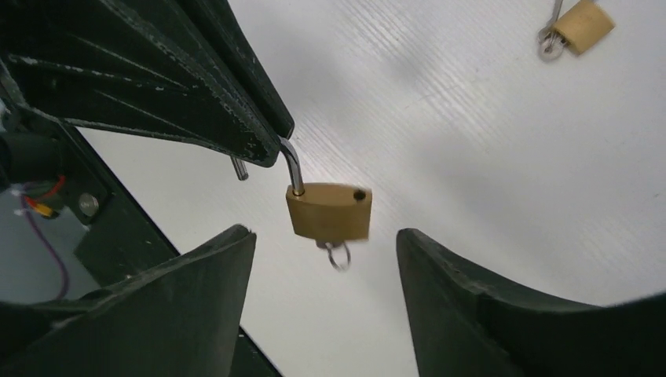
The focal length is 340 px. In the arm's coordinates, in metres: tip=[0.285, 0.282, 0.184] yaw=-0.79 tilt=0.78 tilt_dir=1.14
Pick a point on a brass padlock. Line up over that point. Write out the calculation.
Brass padlock: at (329, 206)
Going straight down, the gripper lands at: (324, 228)
Gap right in the picture ~ 0.006 m
Gap up in the picture ~ 0.013 m
Picture right, in the arm's axes = (cos(yaw), sin(yaw)) = (cos(-0.79), sin(-0.79)) = (0.704, -0.710)
Picture up, in the arm's axes = (-sin(yaw), cos(yaw)) = (0.710, 0.704)
Move = gap right * picture right + gap up * picture up = 0.006 * (0.704, -0.710) + 0.013 * (0.710, 0.704) = (0.013, 0.005) m
New position = tip + move = (0.285, 0.282) + (0.013, 0.005) = (0.298, 0.287) m
Length of the move = sqrt(0.013**2 + 0.005**2) = 0.014 m
Already lined up (within 0.02 m)? 0.014 < 0.02, so yes
